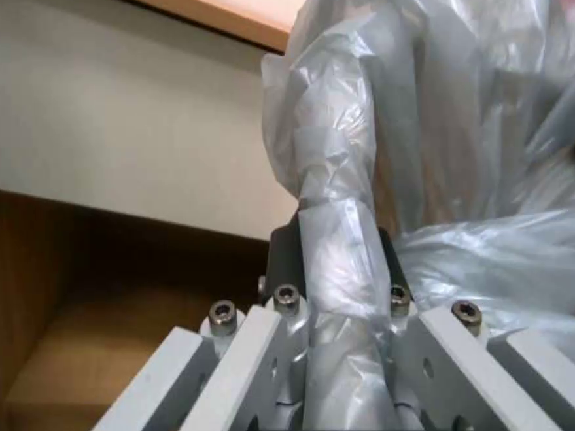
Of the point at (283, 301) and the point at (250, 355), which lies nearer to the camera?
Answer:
It's the point at (250, 355).
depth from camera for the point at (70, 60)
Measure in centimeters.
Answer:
Roughly 25.7cm.
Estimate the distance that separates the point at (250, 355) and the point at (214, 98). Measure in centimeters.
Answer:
approx 23.9cm
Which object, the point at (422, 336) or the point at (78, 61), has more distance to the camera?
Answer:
That's the point at (78, 61).
